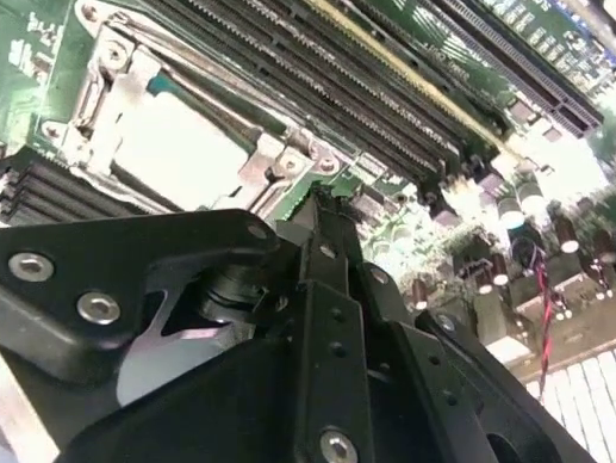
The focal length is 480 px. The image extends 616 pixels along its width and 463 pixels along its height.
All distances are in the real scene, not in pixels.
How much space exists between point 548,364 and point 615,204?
0.220 feet

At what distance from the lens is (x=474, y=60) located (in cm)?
14.6

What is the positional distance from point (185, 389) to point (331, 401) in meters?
0.021

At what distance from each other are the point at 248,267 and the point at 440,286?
0.430 ft

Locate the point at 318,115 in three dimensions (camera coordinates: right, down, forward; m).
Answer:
(0.004, -0.040, 0.165)

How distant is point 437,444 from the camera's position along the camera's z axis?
2.81 inches

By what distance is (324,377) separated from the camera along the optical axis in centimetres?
7.3

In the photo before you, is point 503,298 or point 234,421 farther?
point 503,298

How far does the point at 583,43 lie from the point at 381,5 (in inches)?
2.33

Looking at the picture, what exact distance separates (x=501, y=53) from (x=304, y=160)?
73 mm

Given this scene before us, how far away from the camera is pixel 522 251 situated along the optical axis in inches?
7.06

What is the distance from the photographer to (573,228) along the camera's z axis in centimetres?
18.4

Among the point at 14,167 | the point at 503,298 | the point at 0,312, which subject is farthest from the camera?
the point at 503,298

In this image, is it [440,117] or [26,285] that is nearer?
[26,285]

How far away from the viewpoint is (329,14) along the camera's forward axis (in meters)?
0.141

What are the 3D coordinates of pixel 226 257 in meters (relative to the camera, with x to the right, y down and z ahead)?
(-0.017, 0.005, 0.099)

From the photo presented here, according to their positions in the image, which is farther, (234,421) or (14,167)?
(14,167)

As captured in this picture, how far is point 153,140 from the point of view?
171mm

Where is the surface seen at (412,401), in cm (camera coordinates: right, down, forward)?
(1.8, 3.0, 8.2)

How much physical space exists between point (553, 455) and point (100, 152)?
0.172 meters

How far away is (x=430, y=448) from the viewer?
72 mm

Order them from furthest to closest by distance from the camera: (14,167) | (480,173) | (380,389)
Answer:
(14,167) → (480,173) → (380,389)

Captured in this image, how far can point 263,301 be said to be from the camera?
4.36 inches
